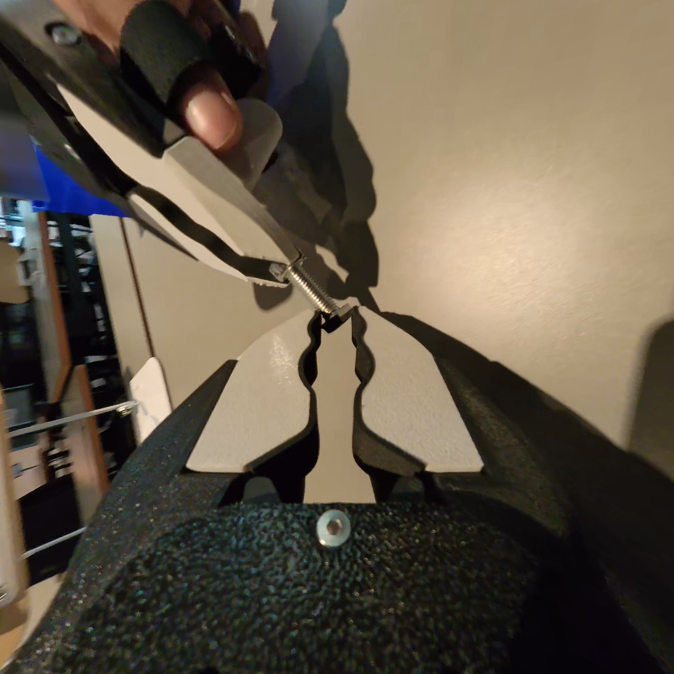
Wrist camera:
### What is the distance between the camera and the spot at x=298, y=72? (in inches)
approx. 7 inches

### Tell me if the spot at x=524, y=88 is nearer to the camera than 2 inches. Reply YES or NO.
NO

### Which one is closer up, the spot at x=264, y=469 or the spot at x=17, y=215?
the spot at x=264, y=469

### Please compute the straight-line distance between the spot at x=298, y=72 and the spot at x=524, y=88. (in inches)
approx. 6 inches

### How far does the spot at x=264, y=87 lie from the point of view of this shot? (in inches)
approx. 8 inches

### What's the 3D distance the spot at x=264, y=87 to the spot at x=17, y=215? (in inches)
approx. 241 inches

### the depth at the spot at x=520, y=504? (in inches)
approx. 2 inches

